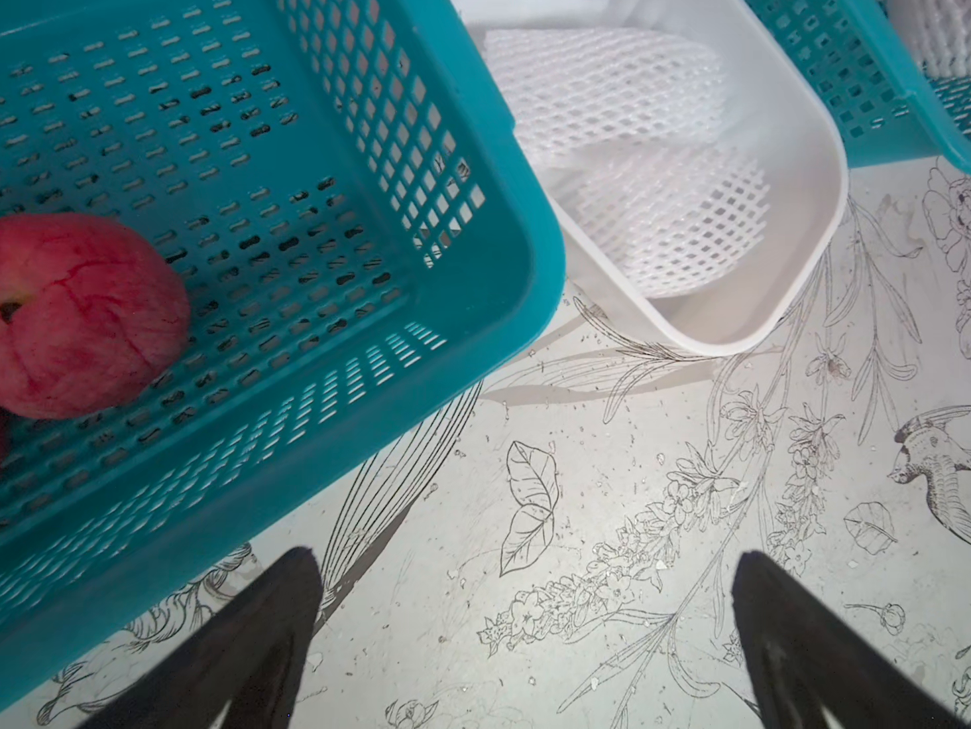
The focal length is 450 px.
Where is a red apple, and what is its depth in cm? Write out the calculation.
Location: (49, 299)
Edge pixels: (52, 215), (52, 418)
Size in pixels = 418 - 215 = 203 px
Actual size ~ 6.5 cm
Depth = focal length * actual size / size in pixels = 450 * 6.5 / 203 = 14.4 cm
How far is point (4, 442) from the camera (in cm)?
17.9
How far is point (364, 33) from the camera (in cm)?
17.7
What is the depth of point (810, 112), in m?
0.248
